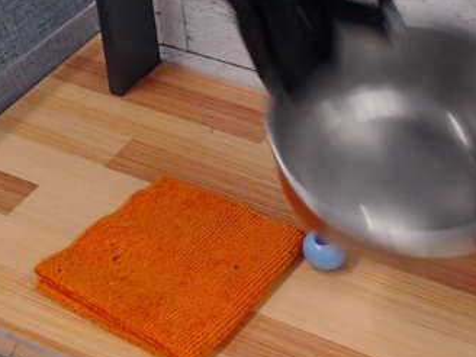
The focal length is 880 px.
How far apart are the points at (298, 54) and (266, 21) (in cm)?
2.1
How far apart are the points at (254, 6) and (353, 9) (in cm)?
4.4
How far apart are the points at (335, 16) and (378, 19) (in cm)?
2.0
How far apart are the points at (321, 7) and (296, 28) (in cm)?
1.2
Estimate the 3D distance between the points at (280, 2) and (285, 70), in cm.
4.8
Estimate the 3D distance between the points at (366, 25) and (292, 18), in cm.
2.9
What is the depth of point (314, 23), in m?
0.344
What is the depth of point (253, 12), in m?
0.351
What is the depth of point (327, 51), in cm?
37.4
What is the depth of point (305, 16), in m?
0.337
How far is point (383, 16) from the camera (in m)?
0.325
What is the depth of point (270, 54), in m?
0.369
